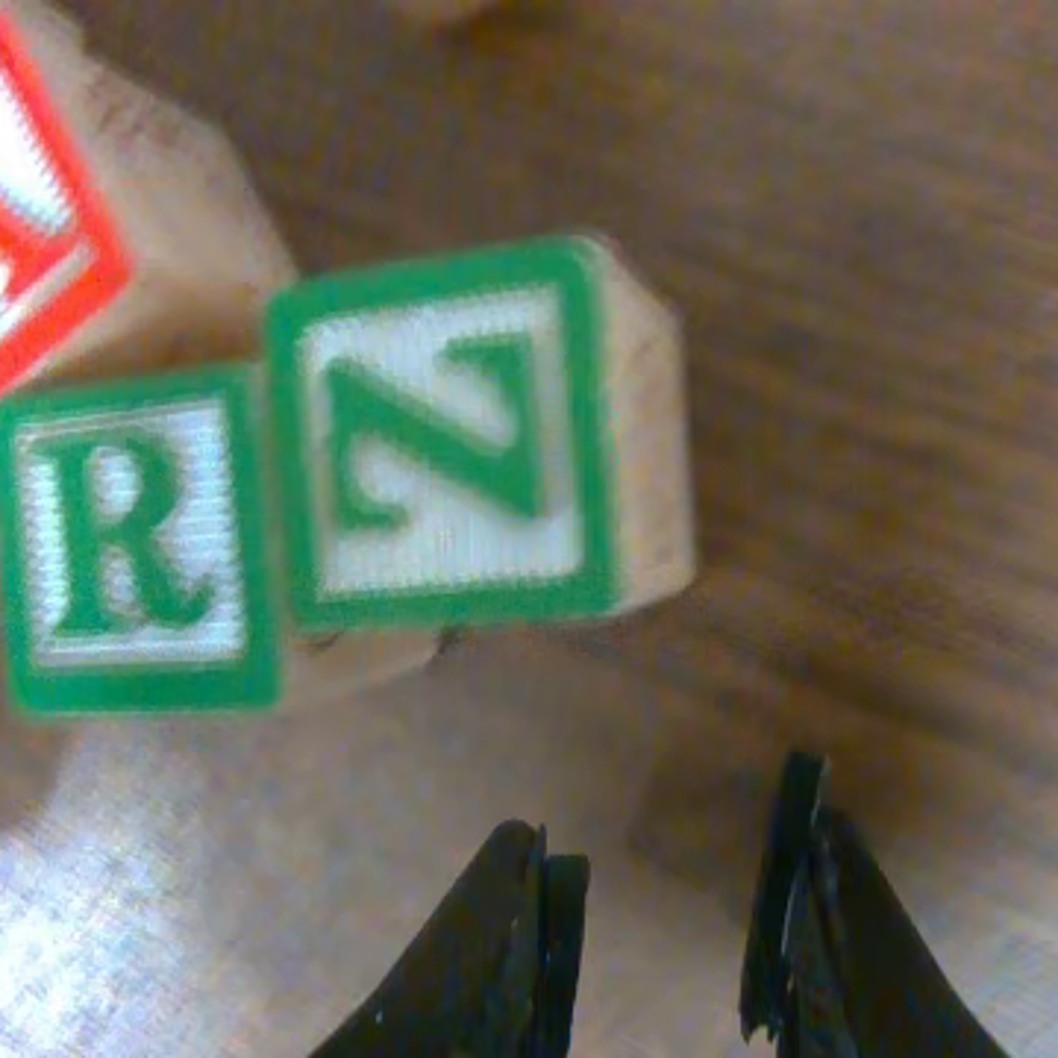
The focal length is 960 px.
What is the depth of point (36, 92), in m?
0.085
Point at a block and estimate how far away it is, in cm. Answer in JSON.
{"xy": [480, 368], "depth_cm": 7.5}
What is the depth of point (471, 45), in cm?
10.6
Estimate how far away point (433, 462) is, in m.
0.076
